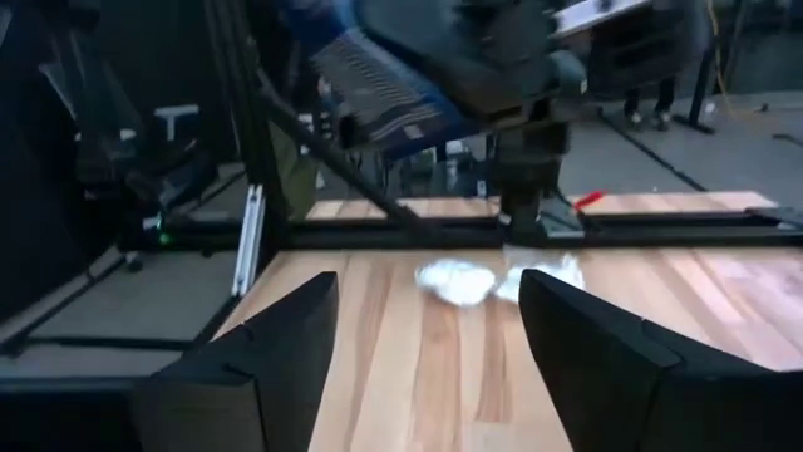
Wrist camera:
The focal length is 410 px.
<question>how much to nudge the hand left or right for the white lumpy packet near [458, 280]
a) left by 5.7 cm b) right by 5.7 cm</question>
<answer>b)</answer>
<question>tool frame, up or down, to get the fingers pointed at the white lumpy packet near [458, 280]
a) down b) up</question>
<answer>a)</answer>
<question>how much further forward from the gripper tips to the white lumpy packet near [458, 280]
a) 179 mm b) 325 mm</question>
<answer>b)</answer>
